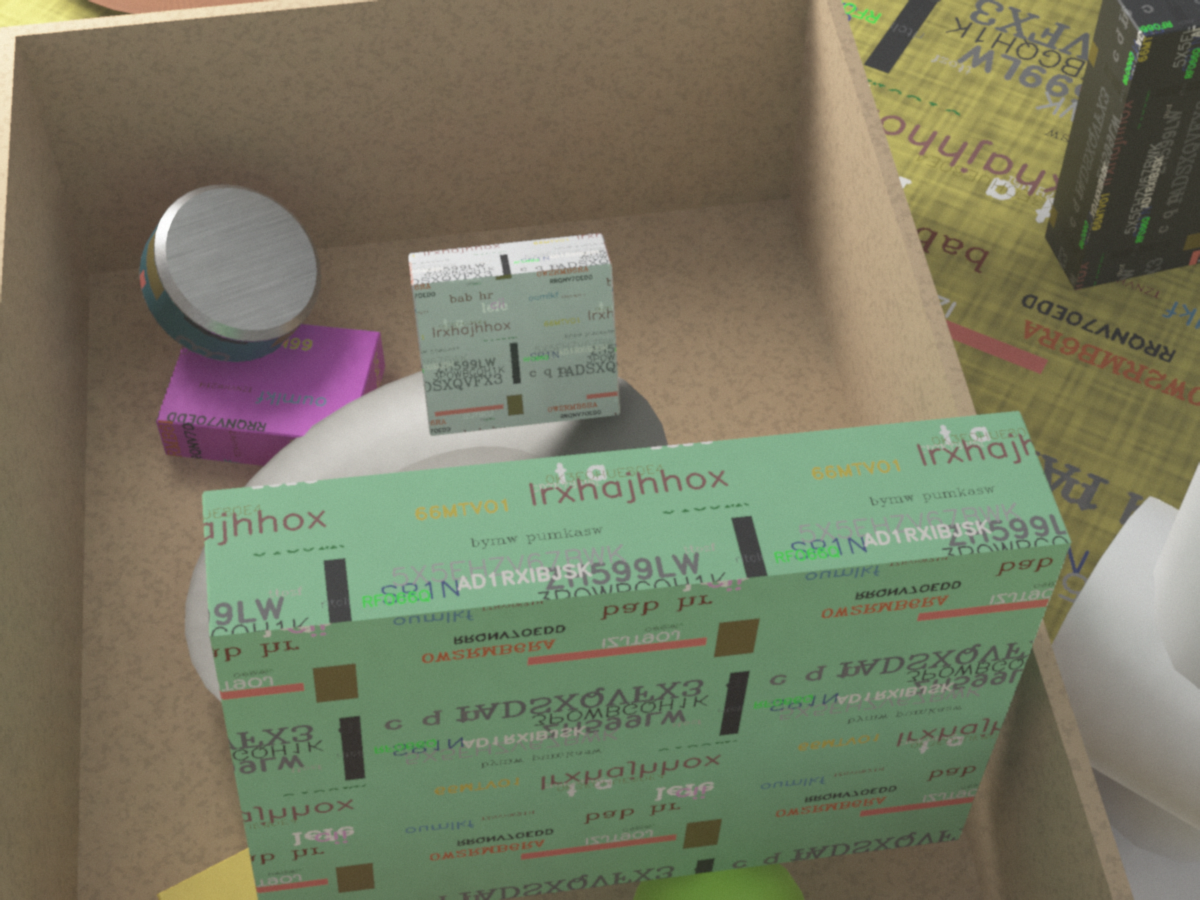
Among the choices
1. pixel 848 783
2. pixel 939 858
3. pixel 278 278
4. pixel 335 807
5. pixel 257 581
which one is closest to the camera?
pixel 257 581

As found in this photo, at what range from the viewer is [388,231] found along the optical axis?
1086 mm

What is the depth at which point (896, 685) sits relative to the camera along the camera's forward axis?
2.277 ft

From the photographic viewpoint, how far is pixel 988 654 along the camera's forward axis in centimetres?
68.8

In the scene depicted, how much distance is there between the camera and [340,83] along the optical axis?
998mm

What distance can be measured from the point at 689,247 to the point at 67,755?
0.430 metres

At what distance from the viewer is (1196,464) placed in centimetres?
99.9

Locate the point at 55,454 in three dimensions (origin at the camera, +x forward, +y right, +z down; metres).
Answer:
(0.926, -0.253, 0.002)

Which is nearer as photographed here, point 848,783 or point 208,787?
point 848,783

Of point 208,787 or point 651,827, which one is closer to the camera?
point 651,827

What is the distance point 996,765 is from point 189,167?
51.2 centimetres

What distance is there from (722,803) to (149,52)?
1.558 ft

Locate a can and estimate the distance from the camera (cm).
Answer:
[230, 273], 97.3 cm

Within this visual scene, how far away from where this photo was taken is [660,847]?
75.7 centimetres

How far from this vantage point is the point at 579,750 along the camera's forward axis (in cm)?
69.2

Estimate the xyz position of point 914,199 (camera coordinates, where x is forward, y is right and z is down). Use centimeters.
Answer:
(111.2, 17.5, -14.0)

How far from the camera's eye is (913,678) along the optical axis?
2.271ft

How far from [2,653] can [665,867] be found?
270 mm
